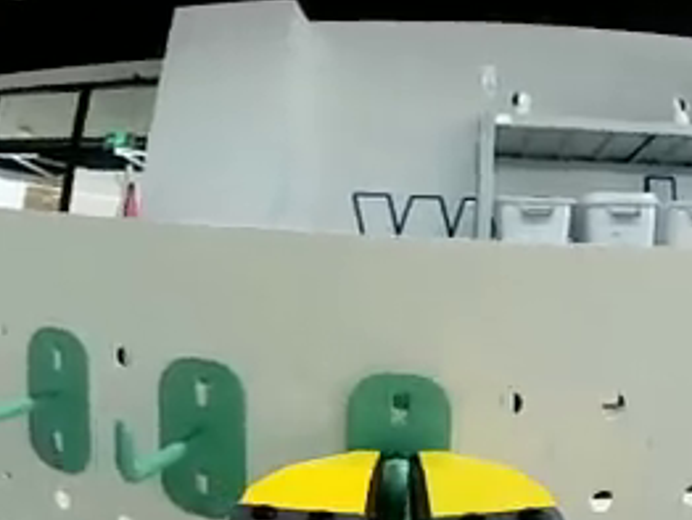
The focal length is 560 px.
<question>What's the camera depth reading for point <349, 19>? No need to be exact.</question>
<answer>10 feet</answer>
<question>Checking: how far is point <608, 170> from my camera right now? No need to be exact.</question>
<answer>8 feet</answer>
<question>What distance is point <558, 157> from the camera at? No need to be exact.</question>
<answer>8 feet</answer>
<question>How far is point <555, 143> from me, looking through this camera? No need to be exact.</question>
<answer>7 feet</answer>
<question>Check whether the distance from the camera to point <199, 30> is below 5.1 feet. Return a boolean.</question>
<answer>False</answer>
